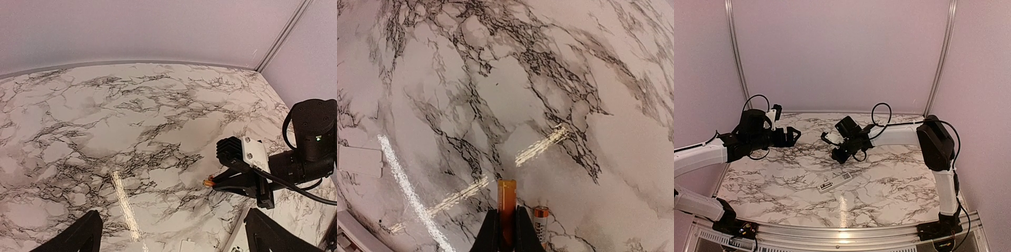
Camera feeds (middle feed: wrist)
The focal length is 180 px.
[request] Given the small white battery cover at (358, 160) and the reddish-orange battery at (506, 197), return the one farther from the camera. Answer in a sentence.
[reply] Seen from the camera, of the small white battery cover at (358, 160) and the reddish-orange battery at (506, 197) the further one is the small white battery cover.
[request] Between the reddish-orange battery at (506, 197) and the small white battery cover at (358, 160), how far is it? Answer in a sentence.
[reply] The small white battery cover at (358, 160) and the reddish-orange battery at (506, 197) are 13.9 cm apart.
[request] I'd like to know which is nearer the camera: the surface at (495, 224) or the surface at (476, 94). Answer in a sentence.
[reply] Comparing the surface at (495, 224) and the surface at (476, 94), the smaller distance from the camera belongs to the surface at (495, 224).
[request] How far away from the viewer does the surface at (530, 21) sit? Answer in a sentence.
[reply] The surface at (530, 21) is at a depth of 15.0 cm.
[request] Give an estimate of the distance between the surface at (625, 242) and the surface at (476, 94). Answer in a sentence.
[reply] In the real scene, the surface at (625, 242) and the surface at (476, 94) are separated by 18.7 cm, point to point.
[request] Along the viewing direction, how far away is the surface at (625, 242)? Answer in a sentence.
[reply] In this image, the depth of the surface at (625, 242) is roughly 11.4 cm.
